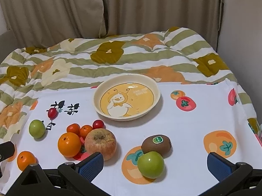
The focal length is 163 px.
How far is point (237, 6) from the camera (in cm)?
90.1
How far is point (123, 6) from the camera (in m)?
1.16
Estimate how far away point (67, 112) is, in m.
0.46
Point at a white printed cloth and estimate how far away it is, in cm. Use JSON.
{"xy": [195, 125], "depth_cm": 41.9}
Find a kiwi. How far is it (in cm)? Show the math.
Pixel: (156, 144)
Edges: (142, 143), (171, 146)
Apparent size = sqrt((171 - 142)^2 + (146 - 143)^2) = 29 px
Physical size: about 6.4 cm
Distance from the camera = focal length * physical size / apparent size = 163 * 6.4 / 29 = 36.0 cm
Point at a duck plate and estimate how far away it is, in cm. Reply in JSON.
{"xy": [127, 100], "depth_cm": 48.1}
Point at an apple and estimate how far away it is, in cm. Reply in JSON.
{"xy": [100, 143], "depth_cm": 31.5}
